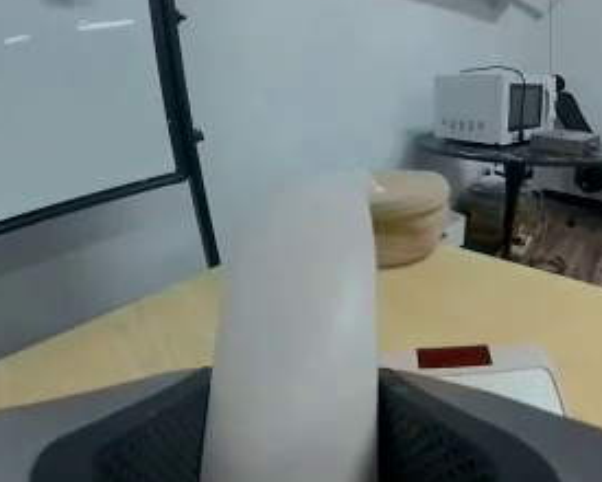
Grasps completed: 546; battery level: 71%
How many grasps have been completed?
546 grasps
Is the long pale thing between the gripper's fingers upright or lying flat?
Upright
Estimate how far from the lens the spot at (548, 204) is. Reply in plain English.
In camera coordinates, the spot at (548, 204) has a depth of 90.0 in.
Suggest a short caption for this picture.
Gripper holding a pale object over a wooden table
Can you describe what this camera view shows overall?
A gripper holds a long, pale object upright over a light wooden table, with a rounded tan item and a flat pale item with a dark red patch nearby. Behind the table are a plain pale wall and a dark-framed board on the left. On the right, a white microwave sits on a dark table.
